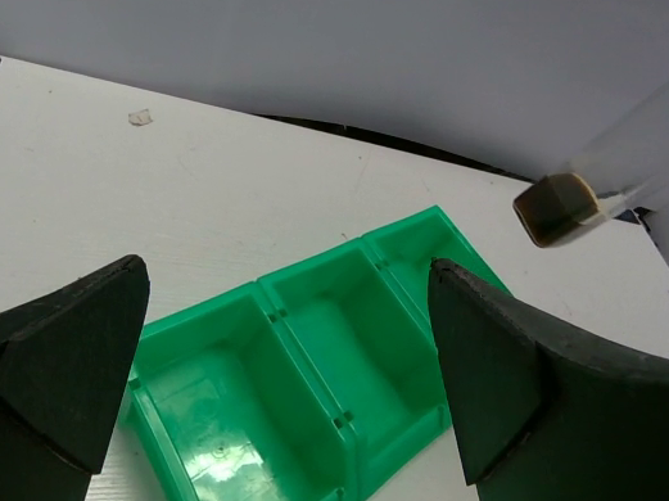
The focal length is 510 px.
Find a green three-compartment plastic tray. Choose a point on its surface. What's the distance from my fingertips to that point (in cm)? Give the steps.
Where the fingertips would meet: at (285, 268), depth: about 14.9 cm
Green three-compartment plastic tray: at (285, 393), depth: about 38.8 cm
Forward = object depth - fingertip depth = 38.8 - 14.9 = 23.9 cm
Right of the fingertips: about -0.8 cm
Down from the fingertips: about 12.4 cm
Distance = sqrt(forward^2 + right^2 + down^2) = sqrt(23.9^2 + (-0.8)^2 + 12.4^2) = 26.9 cm
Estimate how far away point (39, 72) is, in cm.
55.6
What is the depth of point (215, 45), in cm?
59.7
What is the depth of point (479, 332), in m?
0.105
